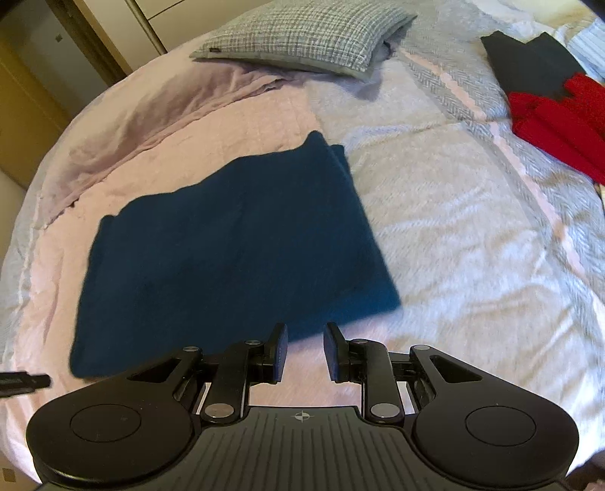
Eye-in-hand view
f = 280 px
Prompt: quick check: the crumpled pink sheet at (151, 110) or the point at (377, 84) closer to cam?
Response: The point at (377, 84).

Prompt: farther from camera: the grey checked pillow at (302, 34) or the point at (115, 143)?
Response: The point at (115, 143).

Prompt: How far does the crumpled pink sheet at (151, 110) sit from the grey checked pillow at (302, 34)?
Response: Around 375 mm.

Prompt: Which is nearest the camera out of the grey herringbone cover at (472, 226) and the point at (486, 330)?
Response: The point at (486, 330).

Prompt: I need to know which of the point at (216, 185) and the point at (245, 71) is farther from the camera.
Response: The point at (245, 71).

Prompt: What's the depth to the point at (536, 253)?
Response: Around 235 mm.

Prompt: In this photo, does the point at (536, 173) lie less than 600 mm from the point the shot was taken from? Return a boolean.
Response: True

